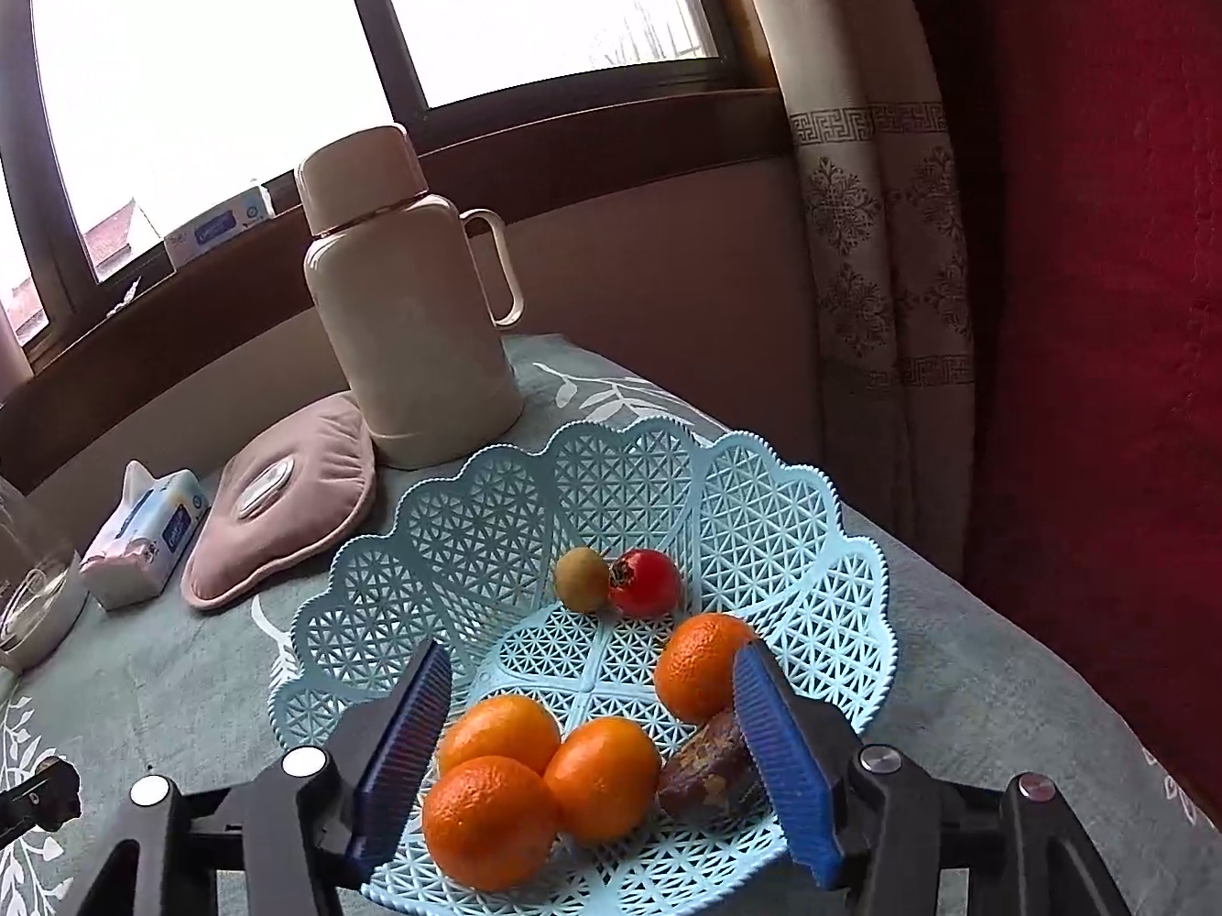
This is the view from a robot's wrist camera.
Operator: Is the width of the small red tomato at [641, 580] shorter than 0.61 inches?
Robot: No.
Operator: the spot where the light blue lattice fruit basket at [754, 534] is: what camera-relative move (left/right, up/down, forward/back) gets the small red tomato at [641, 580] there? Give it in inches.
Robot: Right 1.8 inches, up 0.7 inches and back 0.0 inches.
